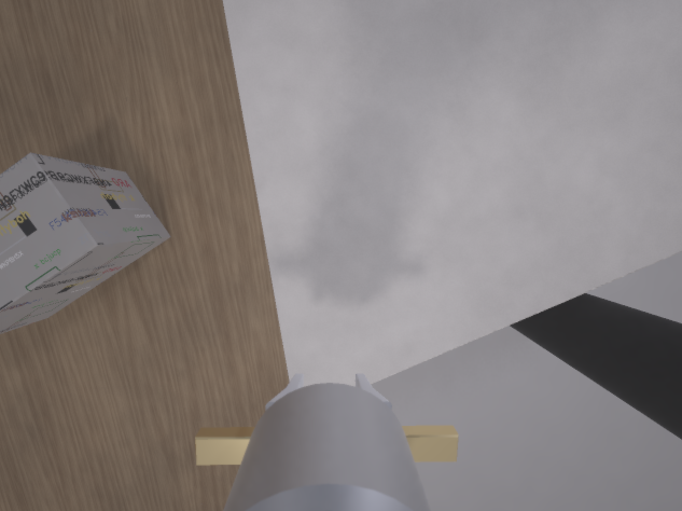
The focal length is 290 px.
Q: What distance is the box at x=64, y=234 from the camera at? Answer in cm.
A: around 14.0 centimetres
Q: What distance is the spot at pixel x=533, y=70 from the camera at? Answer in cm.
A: around 18.4 centimetres
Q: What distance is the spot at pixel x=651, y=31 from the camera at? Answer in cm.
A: around 18.0 centimetres
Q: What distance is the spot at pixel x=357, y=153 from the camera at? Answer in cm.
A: around 19.2 centimetres
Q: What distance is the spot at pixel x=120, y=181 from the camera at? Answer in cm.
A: around 18.4 centimetres
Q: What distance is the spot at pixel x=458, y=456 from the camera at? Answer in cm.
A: around 97.8 centimetres
